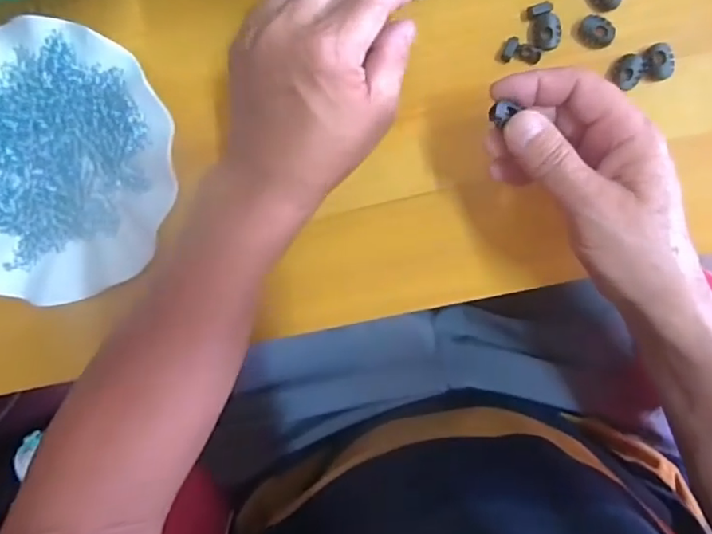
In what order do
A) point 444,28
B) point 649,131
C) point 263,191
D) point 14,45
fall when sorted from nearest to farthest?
1. point 649,131
2. point 263,191
3. point 444,28
4. point 14,45

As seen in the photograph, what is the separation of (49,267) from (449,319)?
284mm

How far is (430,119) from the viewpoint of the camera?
1.177 feet

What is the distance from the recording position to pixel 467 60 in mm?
348

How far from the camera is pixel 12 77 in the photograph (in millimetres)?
417

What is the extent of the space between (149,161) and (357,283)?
16.0 centimetres

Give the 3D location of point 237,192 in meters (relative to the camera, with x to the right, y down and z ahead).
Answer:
(-0.059, -0.041, 0.314)

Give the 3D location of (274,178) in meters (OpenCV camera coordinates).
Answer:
(-0.039, -0.046, 0.300)

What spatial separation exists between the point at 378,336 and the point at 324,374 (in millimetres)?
51

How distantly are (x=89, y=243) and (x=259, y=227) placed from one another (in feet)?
0.582

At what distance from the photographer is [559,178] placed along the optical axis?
25.8 centimetres

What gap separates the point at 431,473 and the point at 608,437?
6.45 inches

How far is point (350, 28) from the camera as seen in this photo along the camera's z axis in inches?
10.75

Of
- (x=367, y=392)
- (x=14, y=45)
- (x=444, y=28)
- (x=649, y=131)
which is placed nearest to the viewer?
(x=649, y=131)

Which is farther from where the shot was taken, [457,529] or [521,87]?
[457,529]

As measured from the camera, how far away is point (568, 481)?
13.26 inches

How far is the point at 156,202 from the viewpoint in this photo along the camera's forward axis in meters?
0.407

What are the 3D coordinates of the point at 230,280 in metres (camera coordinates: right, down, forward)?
(-0.063, 0.005, 0.326)

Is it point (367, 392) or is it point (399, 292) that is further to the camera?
point (367, 392)

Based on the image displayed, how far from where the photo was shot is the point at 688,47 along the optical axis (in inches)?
12.28

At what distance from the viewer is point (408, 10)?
352 millimetres

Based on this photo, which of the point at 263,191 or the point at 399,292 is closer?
the point at 263,191

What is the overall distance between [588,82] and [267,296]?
246 mm
